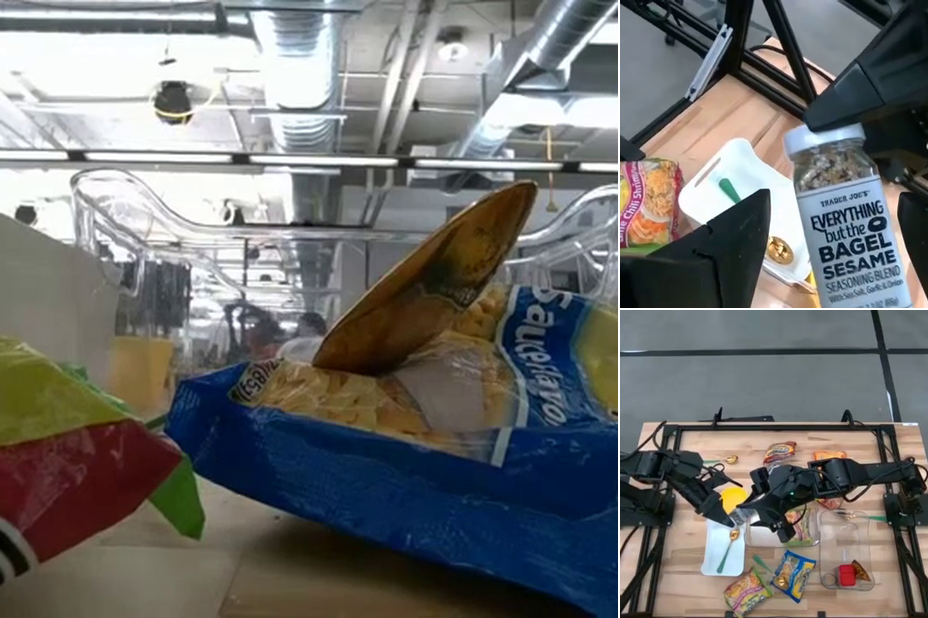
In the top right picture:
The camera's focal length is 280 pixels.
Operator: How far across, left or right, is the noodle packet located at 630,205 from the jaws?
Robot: 24.6 centimetres left or so.
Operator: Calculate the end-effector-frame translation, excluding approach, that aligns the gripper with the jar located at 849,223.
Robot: Go 0.7 centimetres right and 1.9 centimetres down.
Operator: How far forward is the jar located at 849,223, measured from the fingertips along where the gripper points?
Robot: The jar located at 849,223: 1.2 centimetres.
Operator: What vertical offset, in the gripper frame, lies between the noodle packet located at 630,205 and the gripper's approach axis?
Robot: Jog 13.3 centimetres down.
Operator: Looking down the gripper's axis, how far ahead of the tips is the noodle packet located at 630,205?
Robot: 21.8 centimetres from the fingertips.
